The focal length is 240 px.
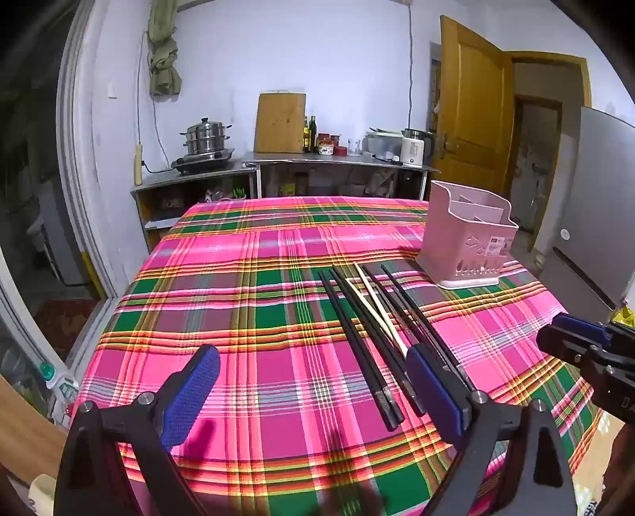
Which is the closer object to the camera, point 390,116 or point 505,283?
point 505,283

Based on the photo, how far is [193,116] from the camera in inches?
49.32

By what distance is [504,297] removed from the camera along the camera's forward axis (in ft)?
1.023

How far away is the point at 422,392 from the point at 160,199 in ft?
5.289

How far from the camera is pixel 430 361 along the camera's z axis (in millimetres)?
86

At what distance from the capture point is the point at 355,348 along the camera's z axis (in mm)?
240

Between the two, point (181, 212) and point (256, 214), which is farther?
point (181, 212)

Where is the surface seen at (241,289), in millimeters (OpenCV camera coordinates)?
(-97, 16, 312)

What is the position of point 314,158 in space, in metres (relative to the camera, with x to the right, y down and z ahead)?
(-0.003, -0.682, 1.280)

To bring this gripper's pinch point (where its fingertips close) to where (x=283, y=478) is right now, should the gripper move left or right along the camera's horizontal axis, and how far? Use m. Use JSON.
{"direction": "left", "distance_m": 0.023}

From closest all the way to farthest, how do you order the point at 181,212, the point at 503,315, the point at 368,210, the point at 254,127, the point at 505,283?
the point at 503,315 → the point at 505,283 → the point at 368,210 → the point at 181,212 → the point at 254,127

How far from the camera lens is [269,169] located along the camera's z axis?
143.5cm

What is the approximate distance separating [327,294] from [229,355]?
0.472ft

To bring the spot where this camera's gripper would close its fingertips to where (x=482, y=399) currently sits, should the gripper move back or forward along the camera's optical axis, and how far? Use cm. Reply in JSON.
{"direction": "back", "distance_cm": 7.0}

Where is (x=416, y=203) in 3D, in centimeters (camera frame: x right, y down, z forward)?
(32.2, -23.4, 70.1)

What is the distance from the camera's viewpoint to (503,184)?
1.547 m

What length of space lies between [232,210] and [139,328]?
40.6 centimetres

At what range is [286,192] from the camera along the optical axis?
1.568 metres

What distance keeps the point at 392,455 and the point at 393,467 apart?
0.011 metres

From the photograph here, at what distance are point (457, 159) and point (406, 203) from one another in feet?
3.786

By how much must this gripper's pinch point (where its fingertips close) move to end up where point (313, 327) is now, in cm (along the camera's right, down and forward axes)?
(-0.1, 2.0, 13.5)

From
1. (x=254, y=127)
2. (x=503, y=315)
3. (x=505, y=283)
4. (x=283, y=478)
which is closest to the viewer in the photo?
(x=283, y=478)

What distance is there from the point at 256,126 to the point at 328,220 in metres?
1.322

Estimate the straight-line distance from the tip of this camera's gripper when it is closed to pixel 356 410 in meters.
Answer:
0.103

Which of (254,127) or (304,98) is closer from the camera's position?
(304,98)

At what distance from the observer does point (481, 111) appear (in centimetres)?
114.7

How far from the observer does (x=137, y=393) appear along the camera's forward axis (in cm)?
17.2
